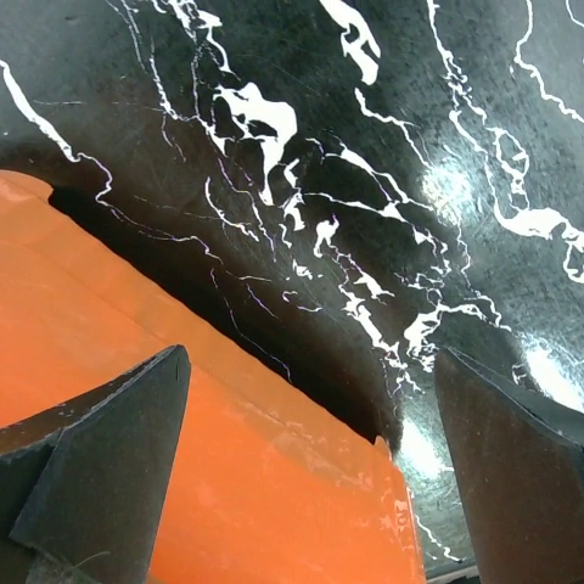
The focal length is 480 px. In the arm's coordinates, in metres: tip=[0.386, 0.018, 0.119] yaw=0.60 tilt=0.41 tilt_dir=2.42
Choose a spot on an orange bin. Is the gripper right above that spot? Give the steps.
Orange bin: at (280, 495)
Going straight down, the gripper lands at: (330, 236)
Error right in the picture ~ -0.012 m
Error up in the picture ~ -0.073 m
Picture right, in the arm's axes = (cos(yaw), sin(yaw)) = (cos(0.60), sin(0.60)) = (0.825, 0.565)
Picture up, in the arm's axes = (-sin(yaw), cos(yaw)) = (-0.565, 0.825)
Move = error right * picture right + error up * picture up = -0.012 * (0.825, 0.565) + (-0.073) * (-0.565, 0.825) = (0.031, -0.067) m
Target = tip + move = (0.386, 0.018) + (0.031, -0.067) = (0.417, -0.049) m
Length of the move = sqrt(0.031**2 + (-0.067)**2) = 0.074 m
Lined up (within 0.02 m)? 0.074 >= 0.02, so no
